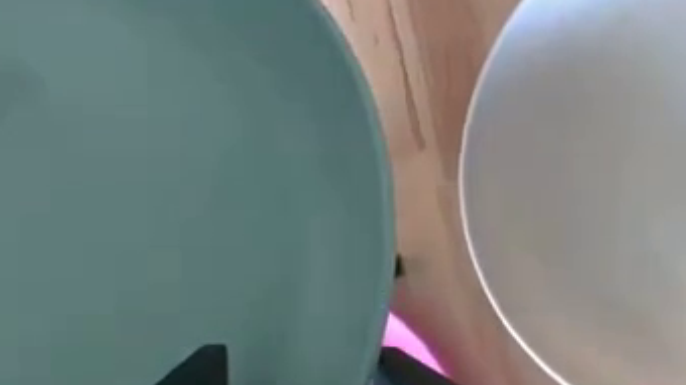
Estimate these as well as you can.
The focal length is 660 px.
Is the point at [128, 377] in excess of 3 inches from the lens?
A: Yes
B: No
A
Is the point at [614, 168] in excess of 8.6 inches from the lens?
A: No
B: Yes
B
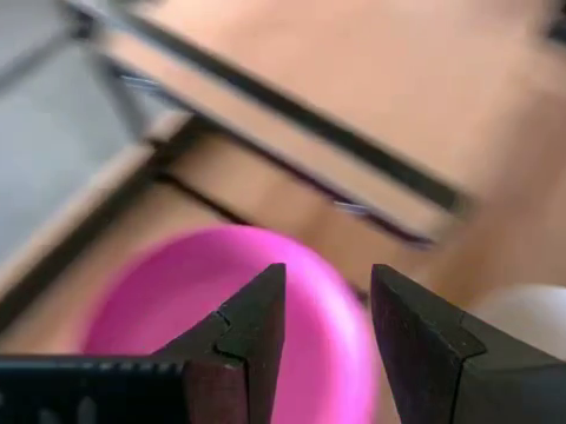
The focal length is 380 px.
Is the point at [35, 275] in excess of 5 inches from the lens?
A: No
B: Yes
B
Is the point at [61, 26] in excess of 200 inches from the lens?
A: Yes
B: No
B
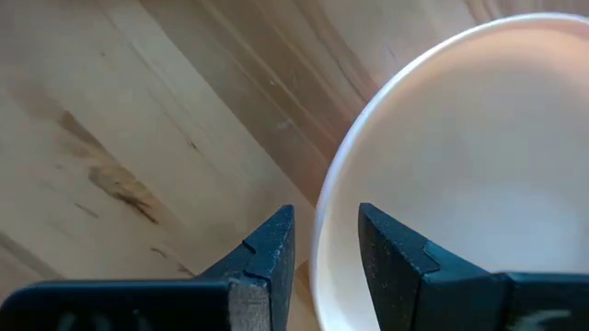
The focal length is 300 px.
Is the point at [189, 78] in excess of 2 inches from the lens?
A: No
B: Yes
B
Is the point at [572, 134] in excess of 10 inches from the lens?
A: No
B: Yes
A
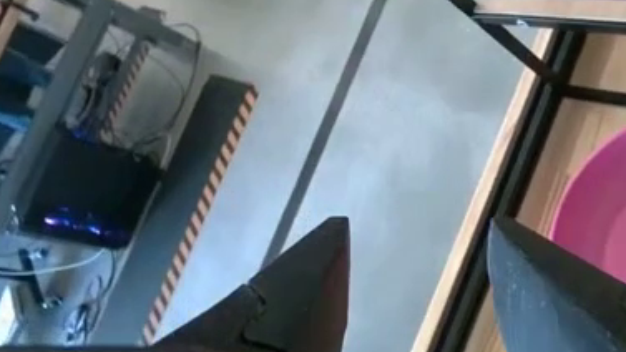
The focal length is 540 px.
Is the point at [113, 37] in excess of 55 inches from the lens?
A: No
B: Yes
B
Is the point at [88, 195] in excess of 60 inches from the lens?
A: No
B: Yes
B
